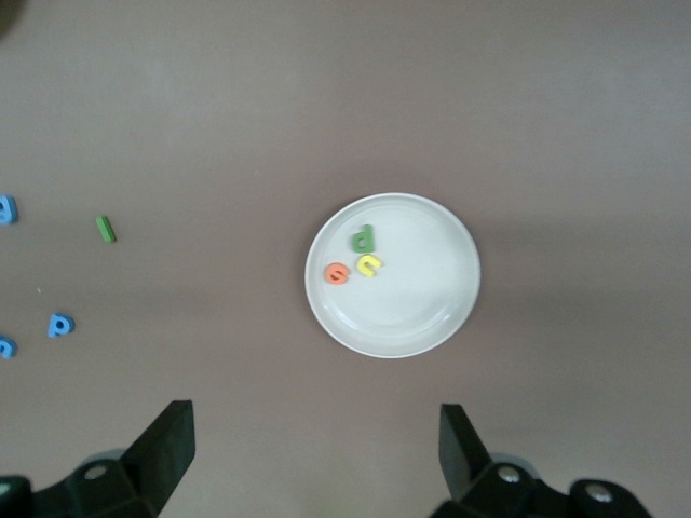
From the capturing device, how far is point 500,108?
0.447 m

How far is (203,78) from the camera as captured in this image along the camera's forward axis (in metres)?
0.451

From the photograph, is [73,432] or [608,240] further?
[73,432]

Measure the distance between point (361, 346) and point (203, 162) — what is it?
0.936 feet

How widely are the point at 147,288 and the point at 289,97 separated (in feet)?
0.957

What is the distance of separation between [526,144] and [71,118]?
0.510m

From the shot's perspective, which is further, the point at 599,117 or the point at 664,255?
the point at 664,255

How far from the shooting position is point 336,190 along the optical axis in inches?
18.83

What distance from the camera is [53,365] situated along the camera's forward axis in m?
0.556

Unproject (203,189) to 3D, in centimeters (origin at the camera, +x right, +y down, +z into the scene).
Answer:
(-16.8, -8.3, 48.4)

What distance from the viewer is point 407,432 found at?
55.9 cm

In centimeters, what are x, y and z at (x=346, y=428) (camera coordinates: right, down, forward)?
(-0.3, 22.7, 56.2)

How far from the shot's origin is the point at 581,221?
0.475 metres

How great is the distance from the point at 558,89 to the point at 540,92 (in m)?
0.019

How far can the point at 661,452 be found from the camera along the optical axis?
550mm

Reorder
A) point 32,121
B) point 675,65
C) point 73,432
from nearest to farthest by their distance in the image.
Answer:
point 675,65
point 32,121
point 73,432

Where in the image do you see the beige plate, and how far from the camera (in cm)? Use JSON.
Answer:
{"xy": [423, 283], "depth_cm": 49.9}

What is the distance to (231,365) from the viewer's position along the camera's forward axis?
54.5 cm
